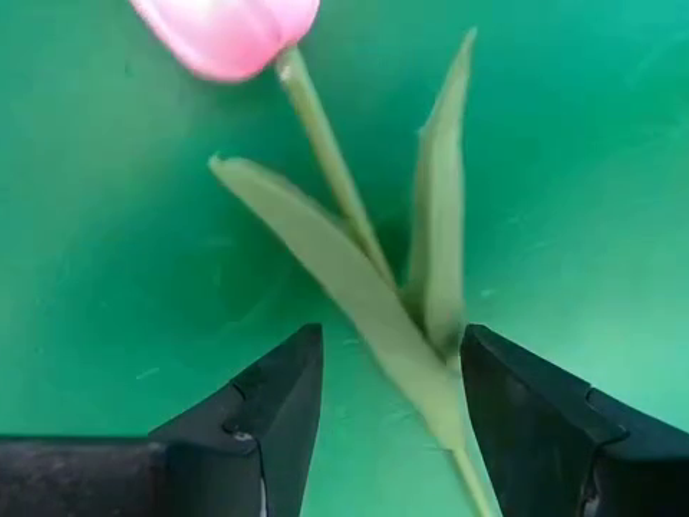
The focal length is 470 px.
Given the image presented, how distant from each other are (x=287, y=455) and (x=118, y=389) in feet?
0.217

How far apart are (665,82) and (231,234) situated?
121 millimetres

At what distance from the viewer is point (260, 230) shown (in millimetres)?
116

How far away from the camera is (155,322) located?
117mm

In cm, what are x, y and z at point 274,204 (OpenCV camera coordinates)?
(-1.6, -1.2, 10.7)

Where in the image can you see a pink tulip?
[226, 29]

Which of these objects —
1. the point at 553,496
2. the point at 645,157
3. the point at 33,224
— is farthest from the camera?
the point at 645,157

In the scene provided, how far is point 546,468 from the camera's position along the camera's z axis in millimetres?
64

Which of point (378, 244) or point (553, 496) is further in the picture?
point (378, 244)

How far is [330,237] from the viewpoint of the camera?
0.356ft

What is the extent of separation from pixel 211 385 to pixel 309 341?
4.5 centimetres

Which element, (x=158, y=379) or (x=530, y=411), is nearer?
(x=530, y=411)

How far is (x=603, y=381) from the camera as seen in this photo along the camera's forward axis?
5.65 inches

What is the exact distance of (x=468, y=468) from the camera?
143 mm

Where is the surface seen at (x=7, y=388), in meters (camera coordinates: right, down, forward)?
(-0.087, 0.034, 0.117)

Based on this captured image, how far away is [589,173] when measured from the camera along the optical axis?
0.127m

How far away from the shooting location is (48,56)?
0.100m

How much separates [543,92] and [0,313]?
14.7 cm
